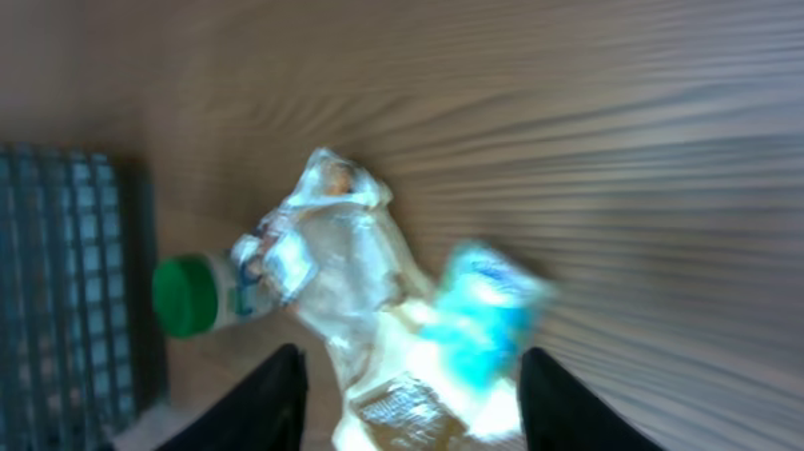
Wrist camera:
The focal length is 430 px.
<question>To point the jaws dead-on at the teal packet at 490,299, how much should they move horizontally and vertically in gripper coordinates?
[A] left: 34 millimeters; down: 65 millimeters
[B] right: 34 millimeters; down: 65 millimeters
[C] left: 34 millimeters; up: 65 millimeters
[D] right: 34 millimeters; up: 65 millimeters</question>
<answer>B</answer>
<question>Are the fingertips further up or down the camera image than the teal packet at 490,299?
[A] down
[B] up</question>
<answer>A</answer>
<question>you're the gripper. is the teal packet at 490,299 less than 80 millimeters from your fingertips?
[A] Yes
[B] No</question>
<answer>B</answer>
